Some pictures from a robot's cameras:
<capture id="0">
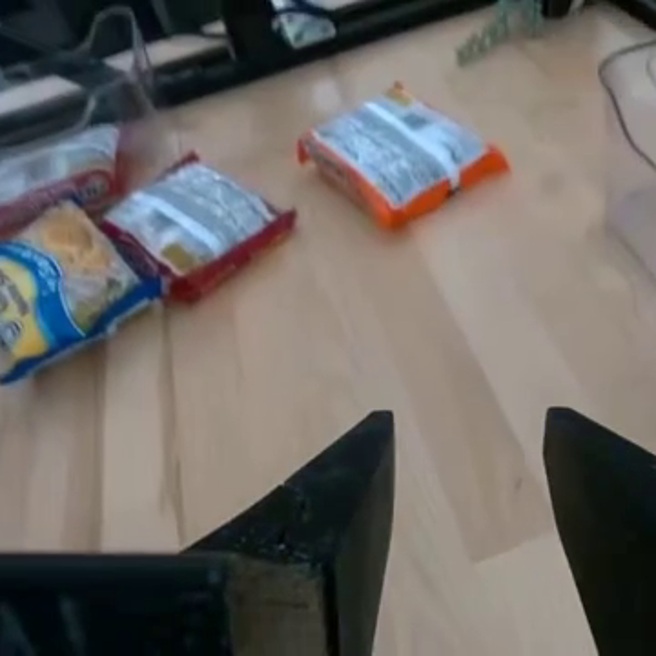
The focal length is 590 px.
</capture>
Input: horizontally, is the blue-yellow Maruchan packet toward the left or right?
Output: left
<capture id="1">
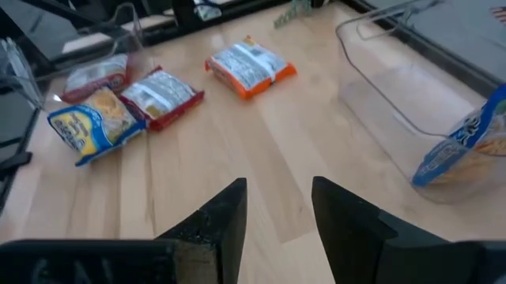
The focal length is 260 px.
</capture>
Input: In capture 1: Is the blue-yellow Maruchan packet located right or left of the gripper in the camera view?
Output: left
